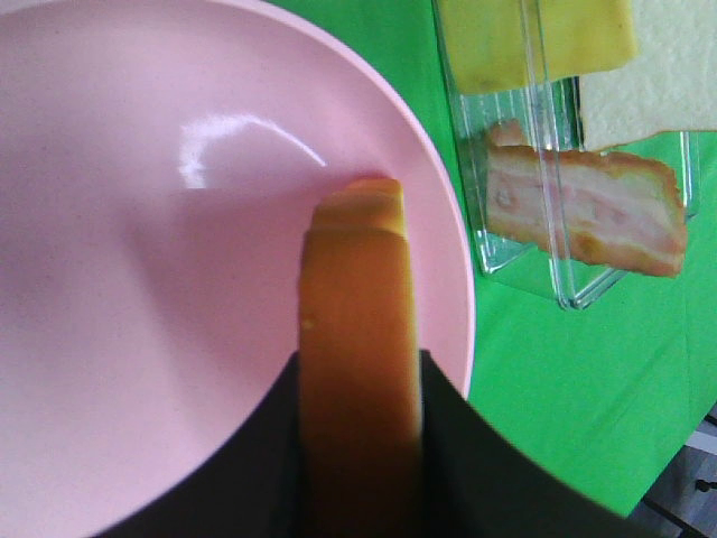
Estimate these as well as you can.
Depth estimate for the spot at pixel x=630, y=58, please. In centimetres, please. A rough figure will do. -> 18 cm
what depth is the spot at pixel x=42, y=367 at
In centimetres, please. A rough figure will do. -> 14 cm
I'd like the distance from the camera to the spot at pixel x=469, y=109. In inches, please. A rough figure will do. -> 9 in
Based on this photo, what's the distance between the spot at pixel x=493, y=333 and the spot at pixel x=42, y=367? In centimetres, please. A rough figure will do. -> 20 cm
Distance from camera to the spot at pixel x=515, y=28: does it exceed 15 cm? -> Yes
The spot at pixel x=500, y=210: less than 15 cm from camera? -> No
